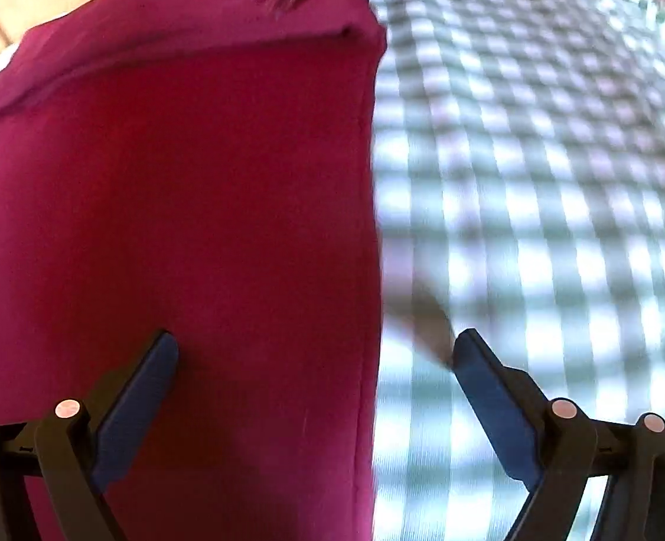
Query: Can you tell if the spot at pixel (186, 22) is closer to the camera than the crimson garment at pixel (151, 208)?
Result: No.
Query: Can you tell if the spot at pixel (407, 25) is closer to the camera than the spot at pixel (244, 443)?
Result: No.
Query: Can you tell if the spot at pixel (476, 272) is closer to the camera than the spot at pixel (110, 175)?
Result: Yes.
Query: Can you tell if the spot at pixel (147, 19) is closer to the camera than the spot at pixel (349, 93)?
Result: No.
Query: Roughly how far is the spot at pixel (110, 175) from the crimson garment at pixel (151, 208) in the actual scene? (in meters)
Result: 0.04 metres.
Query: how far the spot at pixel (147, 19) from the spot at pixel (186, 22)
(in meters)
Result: 0.04 metres.
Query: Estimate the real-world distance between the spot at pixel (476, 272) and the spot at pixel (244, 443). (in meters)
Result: 0.10 metres.
